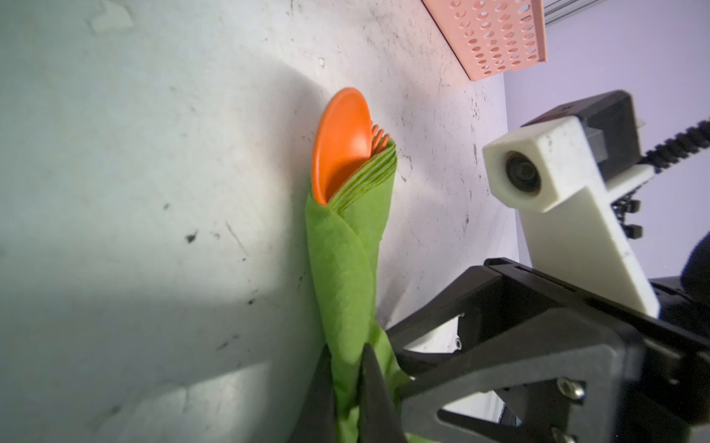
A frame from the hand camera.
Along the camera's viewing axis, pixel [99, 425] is 2.2 inches out.
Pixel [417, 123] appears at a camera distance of 7.7 inches.
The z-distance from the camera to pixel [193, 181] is 2.8 inches.
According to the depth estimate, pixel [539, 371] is 3.6 inches from the camera.
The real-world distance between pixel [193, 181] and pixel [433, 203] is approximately 7.0 inches.
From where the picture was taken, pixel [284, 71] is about 3.9 inches away.
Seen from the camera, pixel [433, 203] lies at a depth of 8.2 inches.
